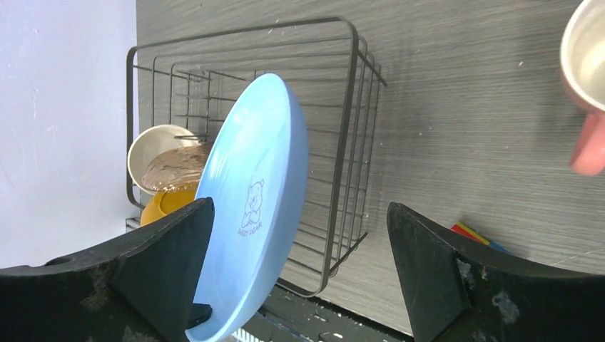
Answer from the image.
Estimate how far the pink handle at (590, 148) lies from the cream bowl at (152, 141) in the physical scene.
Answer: 49.5 cm
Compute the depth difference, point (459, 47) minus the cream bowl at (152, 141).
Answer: -17.5 cm
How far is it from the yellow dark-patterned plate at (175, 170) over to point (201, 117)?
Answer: 17.1 cm
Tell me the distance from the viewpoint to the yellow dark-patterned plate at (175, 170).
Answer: 40.7 cm
